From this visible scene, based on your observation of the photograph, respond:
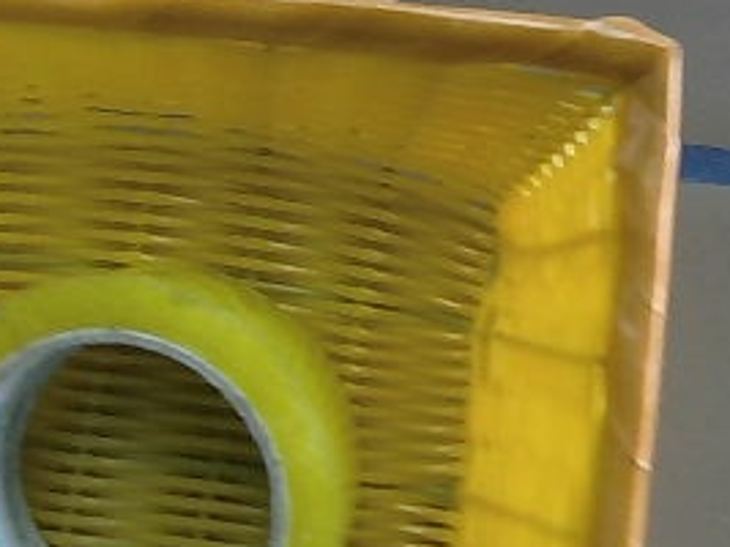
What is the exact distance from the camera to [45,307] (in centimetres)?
29.5

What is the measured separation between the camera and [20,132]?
1.126ft

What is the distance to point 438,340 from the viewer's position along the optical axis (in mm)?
337

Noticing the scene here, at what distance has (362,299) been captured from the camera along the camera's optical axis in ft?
1.11

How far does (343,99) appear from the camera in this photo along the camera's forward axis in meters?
0.31

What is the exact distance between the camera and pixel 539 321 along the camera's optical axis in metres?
0.31

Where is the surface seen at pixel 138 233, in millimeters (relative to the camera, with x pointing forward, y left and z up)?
(342, 61, 11)

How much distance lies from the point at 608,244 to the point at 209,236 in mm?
112

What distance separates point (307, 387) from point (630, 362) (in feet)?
0.25

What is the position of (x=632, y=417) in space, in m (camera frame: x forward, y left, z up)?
(0.276, -0.058, -0.031)

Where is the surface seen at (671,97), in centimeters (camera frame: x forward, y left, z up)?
(27.5, -6.8, 3.9)

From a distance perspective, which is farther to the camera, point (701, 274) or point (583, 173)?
point (701, 274)

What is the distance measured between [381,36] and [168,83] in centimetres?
6.3

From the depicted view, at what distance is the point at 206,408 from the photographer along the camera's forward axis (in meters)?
0.34

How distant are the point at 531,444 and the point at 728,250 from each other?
0.08 meters

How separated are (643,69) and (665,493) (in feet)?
0.40

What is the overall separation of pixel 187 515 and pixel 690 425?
0.14 meters

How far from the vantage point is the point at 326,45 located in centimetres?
28.4

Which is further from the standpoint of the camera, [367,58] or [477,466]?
[477,466]

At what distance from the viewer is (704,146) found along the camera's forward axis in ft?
1.10

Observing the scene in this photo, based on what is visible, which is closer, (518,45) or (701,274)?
(518,45)
